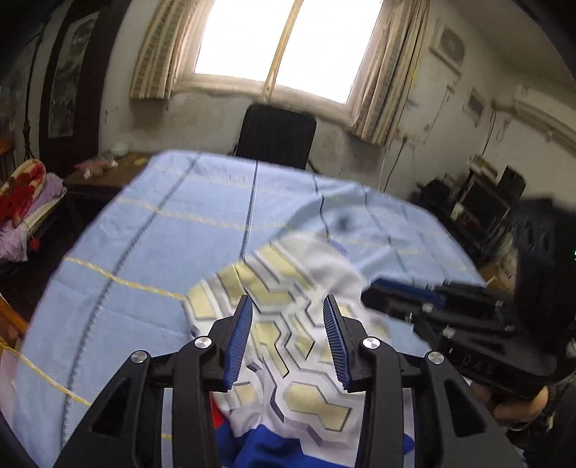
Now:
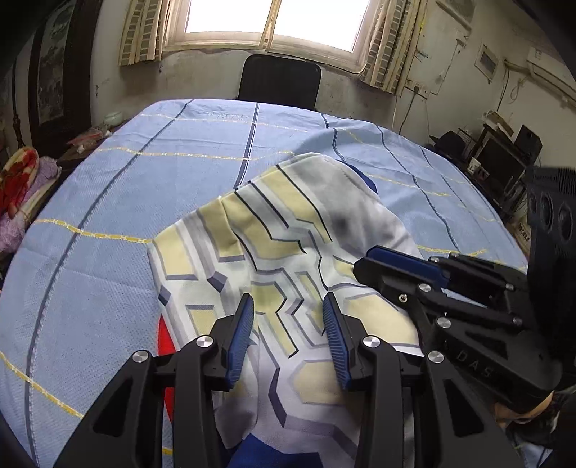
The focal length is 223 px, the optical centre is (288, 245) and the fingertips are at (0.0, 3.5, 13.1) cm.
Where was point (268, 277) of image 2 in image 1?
[268, 318]
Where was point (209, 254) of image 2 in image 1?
[225, 302]
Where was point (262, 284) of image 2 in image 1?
[264, 323]
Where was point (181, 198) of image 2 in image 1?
[199, 260]
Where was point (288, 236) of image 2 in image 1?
[280, 289]
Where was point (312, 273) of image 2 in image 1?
[299, 315]
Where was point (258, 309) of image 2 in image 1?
[261, 340]
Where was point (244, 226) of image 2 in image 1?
[249, 284]
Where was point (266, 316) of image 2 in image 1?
[267, 347]
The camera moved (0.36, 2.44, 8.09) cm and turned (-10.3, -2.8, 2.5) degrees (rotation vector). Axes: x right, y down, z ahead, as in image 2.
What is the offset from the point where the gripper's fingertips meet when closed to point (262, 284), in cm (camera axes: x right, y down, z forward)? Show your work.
In image 1: (264, 323)
Lens distortion: too large to triangulate
Depth by eye ≈ 12.4 cm
Right of the camera = (x - centre x) · depth / focal length = (262 - 288) · 12.4 / 223 = -1.4 cm
Down from the camera = (y - centre y) · depth / focal length = (284 - 245) · 12.4 / 223 = 2.2 cm
Offset = (right, down, depth) - fingertips = (-1.4, 2.2, 12.4) - (0.0, 3.5, 13.1) = (-1.4, -1.3, -0.7) cm
Is that point where the fingertips would close? maybe
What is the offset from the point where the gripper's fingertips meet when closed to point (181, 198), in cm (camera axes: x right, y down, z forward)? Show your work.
In image 1: (199, 260)
Lens distortion: too large to triangulate
Depth by eye ≈ 20.8 cm
Right of the camera ≈ -11.0 cm
Down from the camera ≈ -4.8 cm
Offset = (right, down, depth) - fingertips = (-11.0, -4.8, 20.8) - (0.0, 3.5, 13.1) = (-11.0, -8.3, 7.7) cm
Is that point where the fingertips would close? no
